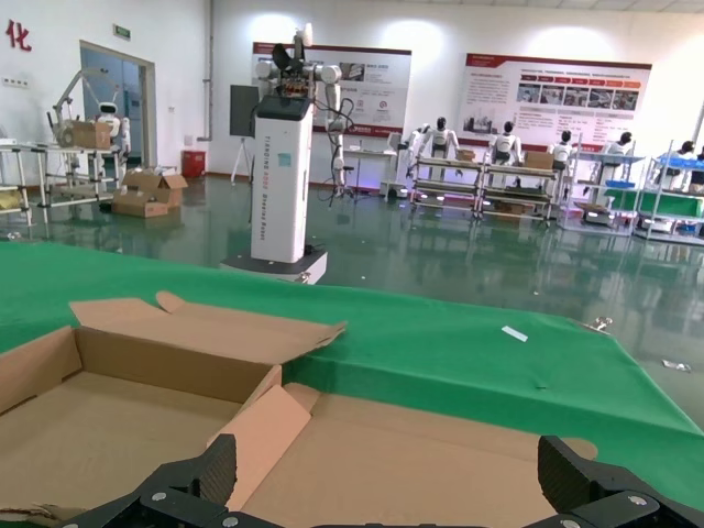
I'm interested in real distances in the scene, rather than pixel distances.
(1) How far apart, point to point, are pixel 227,482 and pixel 645,58?
Solution: About 24.3 feet.
(2) Pixel 645,58 — depth?
Solution: About 18.8 feet.
(3) Checking: how far is pixel 227,482 from my camera right now?
Solution: About 0.5 feet.
(4) Find the depth of pixel 672,24.
Solution: About 18.3 feet.
